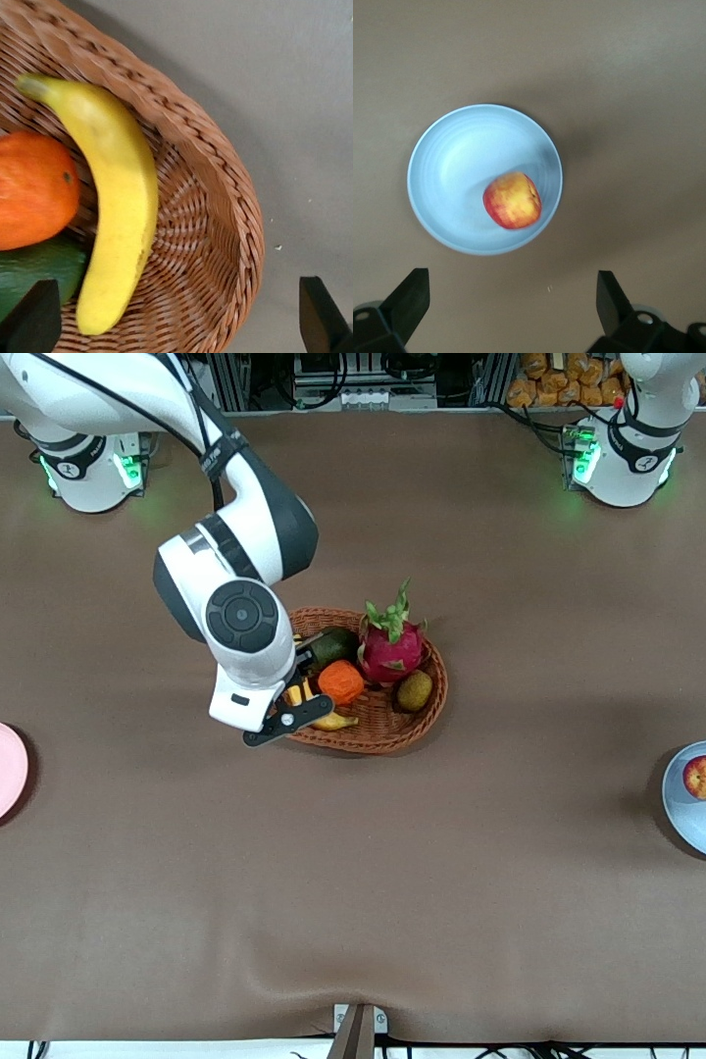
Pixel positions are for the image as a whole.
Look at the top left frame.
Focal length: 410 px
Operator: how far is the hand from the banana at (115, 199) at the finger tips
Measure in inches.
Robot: ~3.9 in
